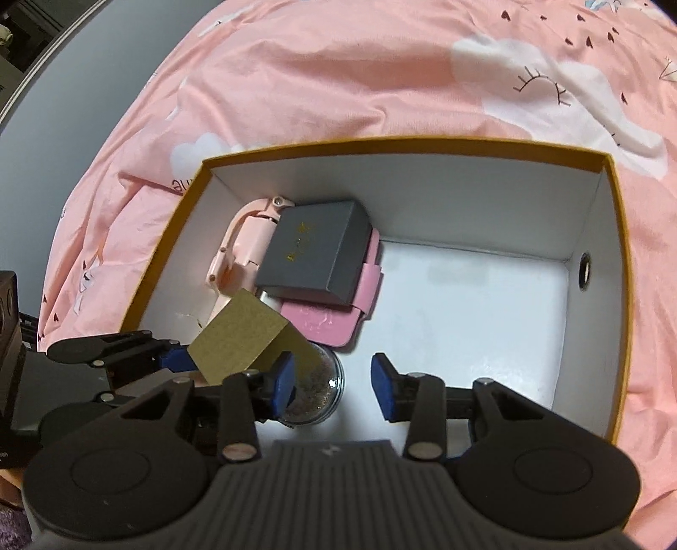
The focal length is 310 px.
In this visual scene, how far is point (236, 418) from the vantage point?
7.0 cm

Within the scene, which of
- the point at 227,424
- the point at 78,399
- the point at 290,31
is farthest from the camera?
the point at 290,31

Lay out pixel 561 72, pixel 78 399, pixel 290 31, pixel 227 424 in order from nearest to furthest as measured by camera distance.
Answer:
1. pixel 227 424
2. pixel 78 399
3. pixel 561 72
4. pixel 290 31

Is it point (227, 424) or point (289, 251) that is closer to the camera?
point (227, 424)

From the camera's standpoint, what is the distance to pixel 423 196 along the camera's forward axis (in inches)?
7.67

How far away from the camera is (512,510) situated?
35 millimetres

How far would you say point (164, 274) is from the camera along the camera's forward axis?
229 mm

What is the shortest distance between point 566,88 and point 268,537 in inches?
13.48

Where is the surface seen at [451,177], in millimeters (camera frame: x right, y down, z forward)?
(69, -62, 167)

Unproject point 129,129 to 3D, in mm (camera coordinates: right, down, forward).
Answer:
(-395, -301, 466)

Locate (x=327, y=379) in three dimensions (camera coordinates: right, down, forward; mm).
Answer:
(-4, 71, 230)

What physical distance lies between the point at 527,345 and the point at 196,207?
278 millimetres

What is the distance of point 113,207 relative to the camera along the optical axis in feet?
1.107

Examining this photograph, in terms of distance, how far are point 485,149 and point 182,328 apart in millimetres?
259

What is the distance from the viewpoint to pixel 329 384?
0.229m

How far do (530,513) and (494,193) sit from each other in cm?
17.0

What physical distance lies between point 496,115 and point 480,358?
20.7 centimetres

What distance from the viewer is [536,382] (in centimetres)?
17.4

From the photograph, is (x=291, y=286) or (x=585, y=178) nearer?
(x=585, y=178)

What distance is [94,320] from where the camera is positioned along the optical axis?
0.258 m

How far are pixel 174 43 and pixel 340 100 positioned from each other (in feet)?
5.109

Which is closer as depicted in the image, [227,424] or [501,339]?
[227,424]

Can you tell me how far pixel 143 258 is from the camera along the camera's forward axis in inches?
11.39
